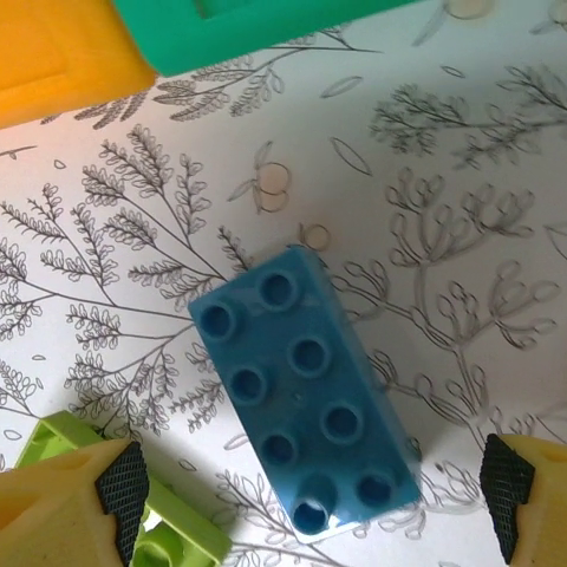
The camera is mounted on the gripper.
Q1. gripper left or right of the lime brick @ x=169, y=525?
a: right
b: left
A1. a

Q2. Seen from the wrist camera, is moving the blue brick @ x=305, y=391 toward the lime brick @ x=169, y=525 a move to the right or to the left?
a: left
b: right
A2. a

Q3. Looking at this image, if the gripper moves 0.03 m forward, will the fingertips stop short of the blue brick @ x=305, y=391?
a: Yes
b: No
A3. b

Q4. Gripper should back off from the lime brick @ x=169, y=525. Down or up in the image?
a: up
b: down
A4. a

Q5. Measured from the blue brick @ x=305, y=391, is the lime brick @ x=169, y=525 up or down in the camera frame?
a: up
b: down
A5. b

